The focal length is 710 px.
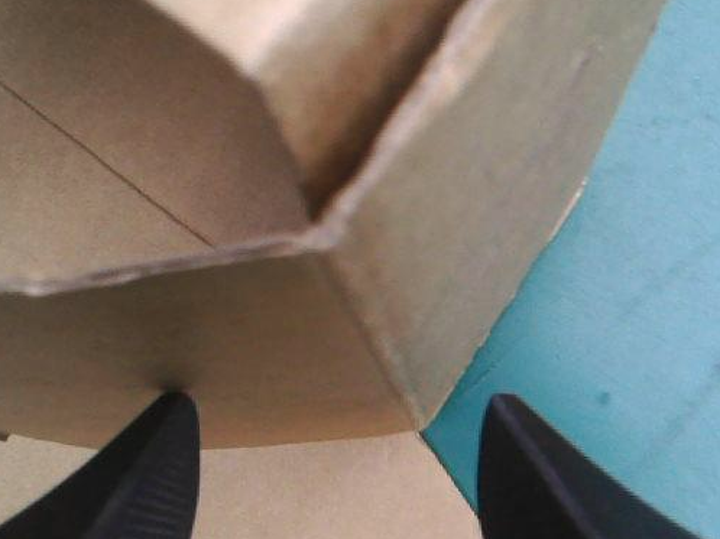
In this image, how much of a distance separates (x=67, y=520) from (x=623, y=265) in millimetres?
202

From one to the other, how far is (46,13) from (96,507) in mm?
275

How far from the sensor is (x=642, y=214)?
9.50 inches

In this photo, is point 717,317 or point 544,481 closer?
point 544,481

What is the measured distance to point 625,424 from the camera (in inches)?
9.18

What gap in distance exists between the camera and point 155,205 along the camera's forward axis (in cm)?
27.6

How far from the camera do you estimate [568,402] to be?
0.778 ft

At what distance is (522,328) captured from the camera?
24.3 centimetres

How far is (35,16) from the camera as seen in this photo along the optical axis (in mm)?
299

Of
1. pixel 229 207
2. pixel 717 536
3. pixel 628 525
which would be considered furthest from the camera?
pixel 229 207

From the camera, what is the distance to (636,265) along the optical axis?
0.786 ft

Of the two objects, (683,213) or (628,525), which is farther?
(683,213)

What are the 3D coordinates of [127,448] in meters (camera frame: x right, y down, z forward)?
(-0.031, 0.024, 0.096)

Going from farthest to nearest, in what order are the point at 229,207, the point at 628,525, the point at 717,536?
the point at 229,207, the point at 717,536, the point at 628,525

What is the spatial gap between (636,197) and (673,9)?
0.07 metres

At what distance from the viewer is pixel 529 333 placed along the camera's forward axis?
0.24 meters

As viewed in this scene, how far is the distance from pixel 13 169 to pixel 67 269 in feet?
0.17

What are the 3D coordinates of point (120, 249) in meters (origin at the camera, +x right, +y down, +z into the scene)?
(-0.093, -0.008, 0.276)

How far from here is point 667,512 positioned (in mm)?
228

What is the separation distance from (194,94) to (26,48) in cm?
8.2

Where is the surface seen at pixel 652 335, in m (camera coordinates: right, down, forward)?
(0.094, 0.021, 0.236)

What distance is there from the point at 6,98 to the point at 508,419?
10.66 inches

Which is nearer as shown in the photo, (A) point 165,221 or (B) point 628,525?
(B) point 628,525
